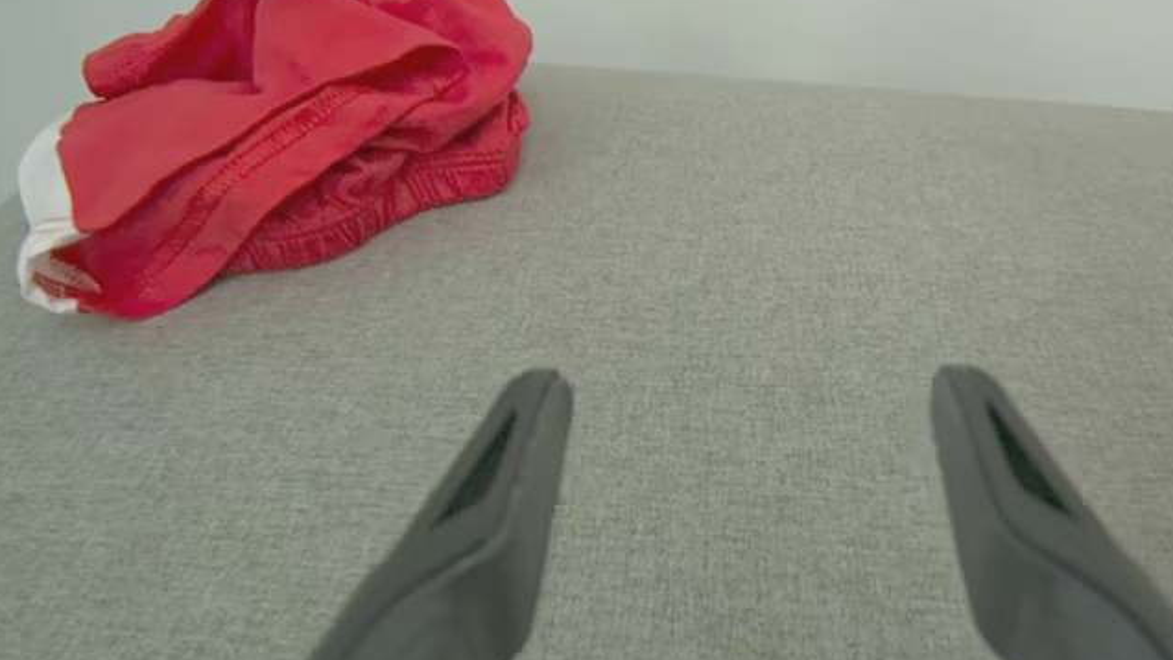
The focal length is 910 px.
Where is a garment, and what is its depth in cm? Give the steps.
Location: (307, 115)
Edge pixels: (25, 200), (509, 11)
Apparent size = √((509 − 25)² + (200 − 11)²) = 520 px
Real size ≈ 16.1 cm
Depth = focal length × real size / apparent size = 910 × 16.1 / 520 = 28.2 cm
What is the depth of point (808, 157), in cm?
36.0
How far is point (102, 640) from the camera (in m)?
0.188
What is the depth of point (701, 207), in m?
0.321
